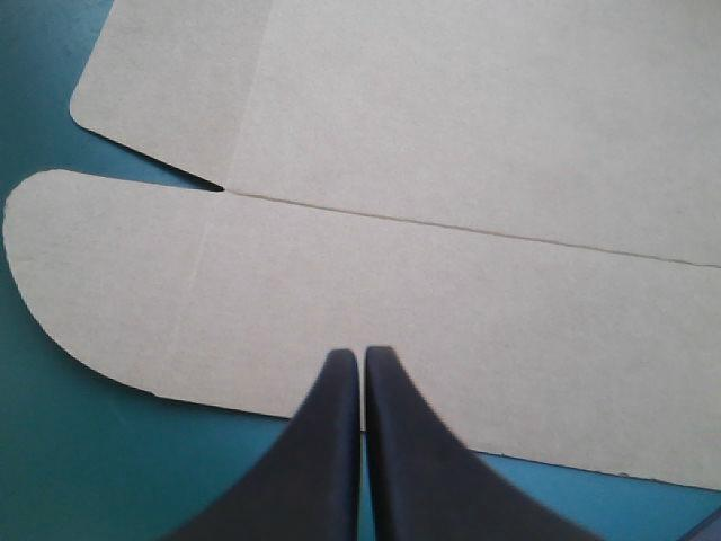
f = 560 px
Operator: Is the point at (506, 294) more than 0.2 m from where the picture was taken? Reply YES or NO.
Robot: YES
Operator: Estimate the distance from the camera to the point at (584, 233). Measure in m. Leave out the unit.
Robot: 0.266
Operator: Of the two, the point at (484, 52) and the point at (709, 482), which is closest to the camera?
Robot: point at (709, 482)
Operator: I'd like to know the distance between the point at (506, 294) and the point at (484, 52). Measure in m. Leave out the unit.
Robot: 0.145
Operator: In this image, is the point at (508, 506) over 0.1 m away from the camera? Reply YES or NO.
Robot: NO
